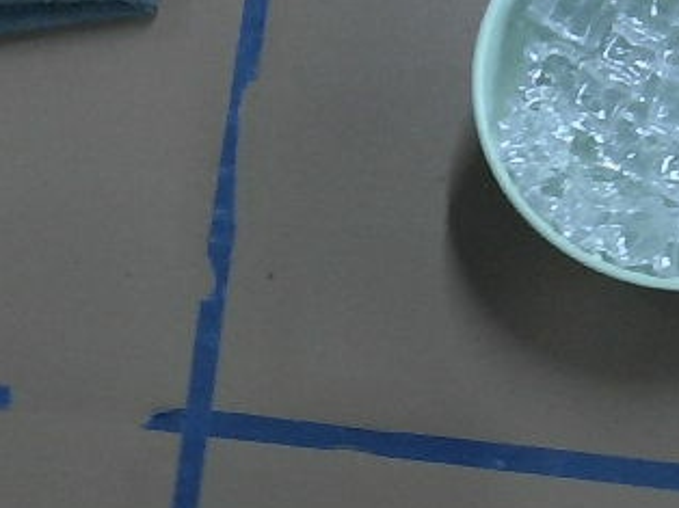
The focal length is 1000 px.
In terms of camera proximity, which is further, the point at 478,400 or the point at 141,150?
the point at 141,150

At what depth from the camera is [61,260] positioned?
15.47 inches

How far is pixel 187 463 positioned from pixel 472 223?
0.454ft

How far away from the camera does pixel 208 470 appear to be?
369mm

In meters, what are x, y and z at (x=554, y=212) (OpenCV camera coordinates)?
(0.071, -0.014, 0.330)

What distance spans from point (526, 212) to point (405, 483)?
0.111 m

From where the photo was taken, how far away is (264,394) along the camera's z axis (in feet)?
1.219

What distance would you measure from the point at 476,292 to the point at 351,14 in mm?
120

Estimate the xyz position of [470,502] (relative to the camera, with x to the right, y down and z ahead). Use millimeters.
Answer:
(47, 90, 353)

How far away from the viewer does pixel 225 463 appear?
369mm

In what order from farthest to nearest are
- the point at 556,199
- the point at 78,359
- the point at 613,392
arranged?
the point at 78,359
the point at 613,392
the point at 556,199

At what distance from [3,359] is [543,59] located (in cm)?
22.9

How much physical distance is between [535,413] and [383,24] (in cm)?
16.0

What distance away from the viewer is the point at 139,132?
398mm

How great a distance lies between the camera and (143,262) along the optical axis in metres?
0.388

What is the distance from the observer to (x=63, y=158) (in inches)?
15.77

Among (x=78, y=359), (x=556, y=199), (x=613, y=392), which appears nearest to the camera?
(x=556, y=199)

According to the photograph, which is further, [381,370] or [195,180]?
[195,180]

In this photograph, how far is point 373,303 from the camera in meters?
0.372

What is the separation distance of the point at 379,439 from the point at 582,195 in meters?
0.114

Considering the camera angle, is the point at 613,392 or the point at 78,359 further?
the point at 78,359

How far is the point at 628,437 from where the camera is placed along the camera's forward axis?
0.350 m

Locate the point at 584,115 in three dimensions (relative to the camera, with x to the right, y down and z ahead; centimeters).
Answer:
(8.4, -4.7, 33.9)
